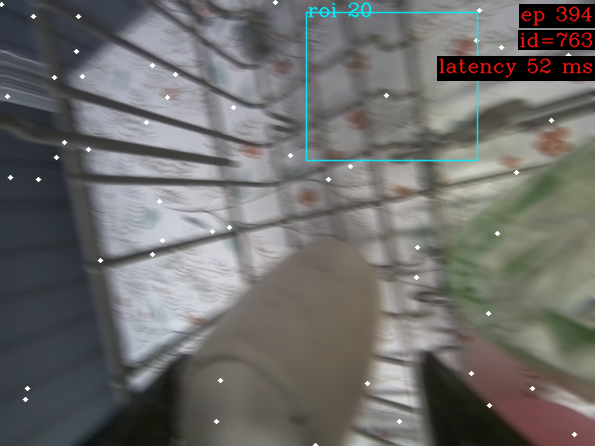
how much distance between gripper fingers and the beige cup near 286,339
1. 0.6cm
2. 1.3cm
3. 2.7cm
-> 3
